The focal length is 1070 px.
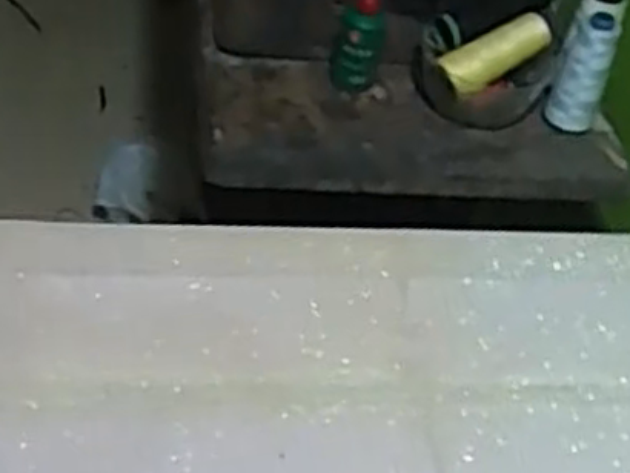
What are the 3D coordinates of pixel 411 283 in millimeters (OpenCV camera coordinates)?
(72, 35, 811)

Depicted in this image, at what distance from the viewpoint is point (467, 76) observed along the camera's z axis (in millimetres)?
956

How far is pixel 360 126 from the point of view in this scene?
96.0 cm

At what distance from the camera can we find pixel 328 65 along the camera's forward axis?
100.0cm

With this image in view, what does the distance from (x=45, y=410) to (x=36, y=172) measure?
4.304 ft

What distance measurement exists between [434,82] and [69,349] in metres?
0.432

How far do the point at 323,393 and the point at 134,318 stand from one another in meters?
0.142

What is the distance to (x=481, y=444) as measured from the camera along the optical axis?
28.08 inches

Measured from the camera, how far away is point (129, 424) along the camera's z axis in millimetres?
691

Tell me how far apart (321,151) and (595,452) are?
0.351 m

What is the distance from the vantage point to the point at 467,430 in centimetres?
72.1

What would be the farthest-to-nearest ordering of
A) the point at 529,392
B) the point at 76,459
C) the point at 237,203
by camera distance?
the point at 237,203
the point at 529,392
the point at 76,459

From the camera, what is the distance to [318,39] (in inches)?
40.23

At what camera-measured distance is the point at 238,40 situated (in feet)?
3.398

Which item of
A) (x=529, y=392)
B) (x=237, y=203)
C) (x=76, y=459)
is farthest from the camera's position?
(x=237, y=203)

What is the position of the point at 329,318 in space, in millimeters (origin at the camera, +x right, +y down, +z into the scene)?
(10, 58, 767)

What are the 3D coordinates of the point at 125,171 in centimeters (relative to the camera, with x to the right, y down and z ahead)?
(-32.7, -11.3, 182.6)

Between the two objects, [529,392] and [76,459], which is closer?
[76,459]

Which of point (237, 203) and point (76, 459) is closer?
point (76, 459)

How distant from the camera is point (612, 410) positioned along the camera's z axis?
0.744 metres

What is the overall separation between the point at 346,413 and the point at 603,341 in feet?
0.646

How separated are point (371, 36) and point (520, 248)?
0.246 meters
